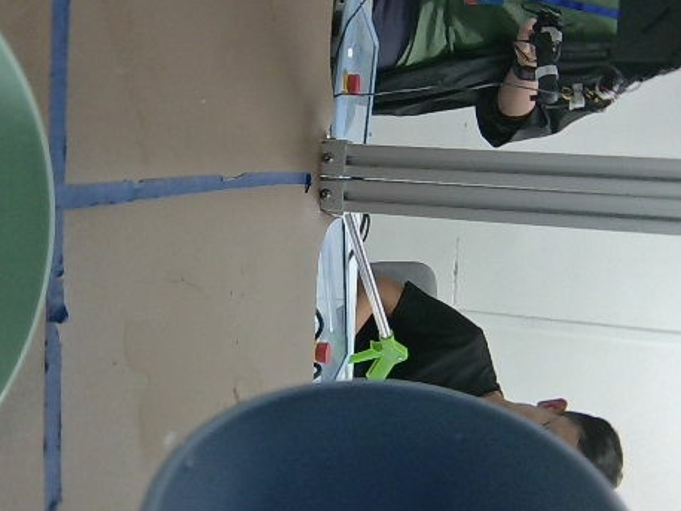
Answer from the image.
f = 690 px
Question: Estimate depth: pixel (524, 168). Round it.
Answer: Approximately 58 centimeters.

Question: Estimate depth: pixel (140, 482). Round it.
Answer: Approximately 34 centimeters.

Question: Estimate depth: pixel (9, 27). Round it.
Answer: Approximately 22 centimeters.

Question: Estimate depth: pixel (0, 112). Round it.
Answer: Approximately 17 centimeters.

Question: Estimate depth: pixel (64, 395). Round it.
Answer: Approximately 27 centimeters.

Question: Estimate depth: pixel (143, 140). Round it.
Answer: Approximately 32 centimeters.

